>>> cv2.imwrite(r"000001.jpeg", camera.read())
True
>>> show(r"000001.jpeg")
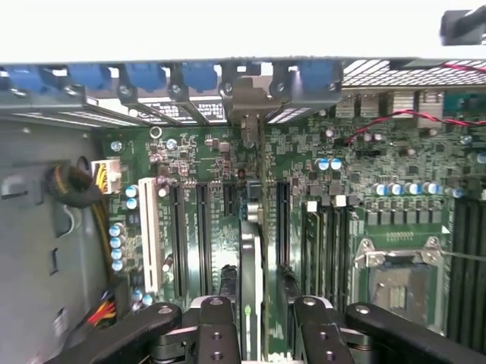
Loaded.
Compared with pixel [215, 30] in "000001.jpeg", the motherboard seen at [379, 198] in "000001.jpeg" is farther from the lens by 16.0cm.
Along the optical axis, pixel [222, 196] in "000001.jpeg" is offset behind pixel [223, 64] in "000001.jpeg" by 11.8cm.
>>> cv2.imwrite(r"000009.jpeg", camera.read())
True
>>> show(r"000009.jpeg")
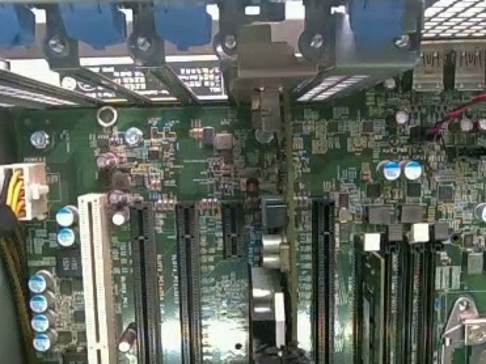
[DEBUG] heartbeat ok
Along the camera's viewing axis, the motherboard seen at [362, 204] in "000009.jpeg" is 23.5cm out.
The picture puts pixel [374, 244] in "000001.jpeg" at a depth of 23.9cm.
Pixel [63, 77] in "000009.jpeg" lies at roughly 15.3cm from the camera.
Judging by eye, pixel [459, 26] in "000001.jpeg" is 7.7cm from the camera.
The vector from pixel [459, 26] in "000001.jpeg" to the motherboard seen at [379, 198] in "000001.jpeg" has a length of 17.4cm.
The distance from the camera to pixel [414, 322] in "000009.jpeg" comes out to 23.7cm.
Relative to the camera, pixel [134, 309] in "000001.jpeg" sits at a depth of 23.3cm.
